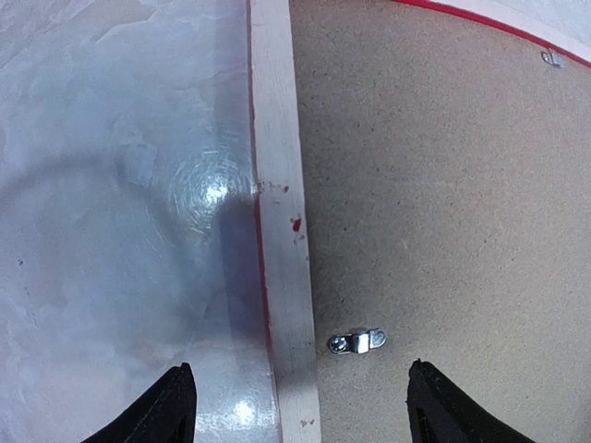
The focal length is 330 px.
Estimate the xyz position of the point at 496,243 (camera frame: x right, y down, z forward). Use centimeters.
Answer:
(9.4, 1.0, 13.3)

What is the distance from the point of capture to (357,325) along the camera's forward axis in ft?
0.400

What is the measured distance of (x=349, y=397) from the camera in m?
0.122

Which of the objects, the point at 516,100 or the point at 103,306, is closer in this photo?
the point at 103,306

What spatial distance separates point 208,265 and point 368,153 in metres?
0.075

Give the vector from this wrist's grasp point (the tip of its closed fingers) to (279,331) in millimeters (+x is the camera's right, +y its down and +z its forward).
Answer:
(-7, -13, 13)

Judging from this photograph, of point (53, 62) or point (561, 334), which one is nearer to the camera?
point (53, 62)

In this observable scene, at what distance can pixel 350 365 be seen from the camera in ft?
0.399

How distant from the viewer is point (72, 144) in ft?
0.362

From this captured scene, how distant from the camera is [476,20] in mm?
134

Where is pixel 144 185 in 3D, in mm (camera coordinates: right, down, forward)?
(-59, -14, 116)

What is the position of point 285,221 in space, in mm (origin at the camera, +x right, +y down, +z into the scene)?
(-3, 0, 108)

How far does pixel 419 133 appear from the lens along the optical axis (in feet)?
0.415

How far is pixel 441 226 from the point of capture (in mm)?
128

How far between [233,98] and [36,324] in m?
0.131

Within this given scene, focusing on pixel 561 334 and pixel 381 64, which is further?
pixel 561 334

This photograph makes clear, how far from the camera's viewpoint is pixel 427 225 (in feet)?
0.415

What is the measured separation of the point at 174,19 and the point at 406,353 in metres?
0.176

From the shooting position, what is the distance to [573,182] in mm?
147

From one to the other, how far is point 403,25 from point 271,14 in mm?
63

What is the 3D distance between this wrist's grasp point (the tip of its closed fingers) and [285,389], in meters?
0.017

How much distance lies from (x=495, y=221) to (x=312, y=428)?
121mm

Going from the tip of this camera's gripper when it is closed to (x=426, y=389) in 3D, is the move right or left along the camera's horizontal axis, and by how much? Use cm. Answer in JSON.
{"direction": "right", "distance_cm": 3.5}

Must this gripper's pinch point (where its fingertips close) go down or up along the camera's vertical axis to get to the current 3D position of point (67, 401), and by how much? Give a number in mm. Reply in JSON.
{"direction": "down", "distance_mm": 32}
